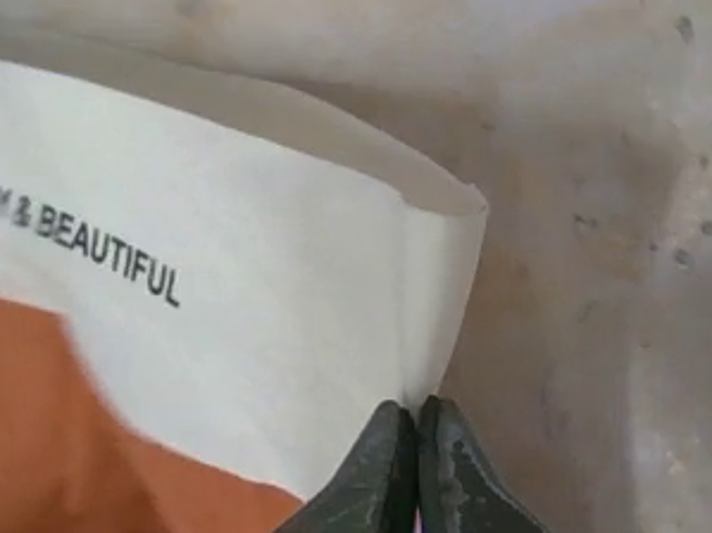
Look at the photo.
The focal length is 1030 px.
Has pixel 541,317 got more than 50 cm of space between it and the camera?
nope
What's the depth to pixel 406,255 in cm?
17.0 cm
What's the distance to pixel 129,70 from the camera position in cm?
22.6 cm
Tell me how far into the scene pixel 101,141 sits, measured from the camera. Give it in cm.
21.2 cm
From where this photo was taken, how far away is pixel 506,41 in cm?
20.3 cm
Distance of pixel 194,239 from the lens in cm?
20.0 cm
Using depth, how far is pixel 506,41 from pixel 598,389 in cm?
7.2 cm
